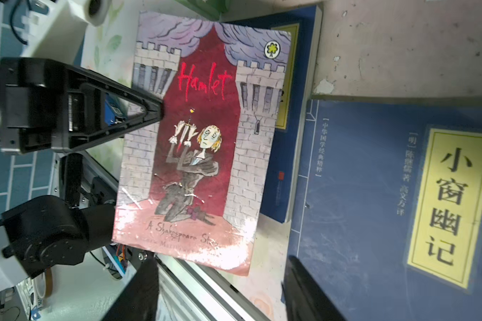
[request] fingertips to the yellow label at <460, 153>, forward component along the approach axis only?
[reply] ~2.8 inches
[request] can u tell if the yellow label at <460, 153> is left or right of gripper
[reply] right
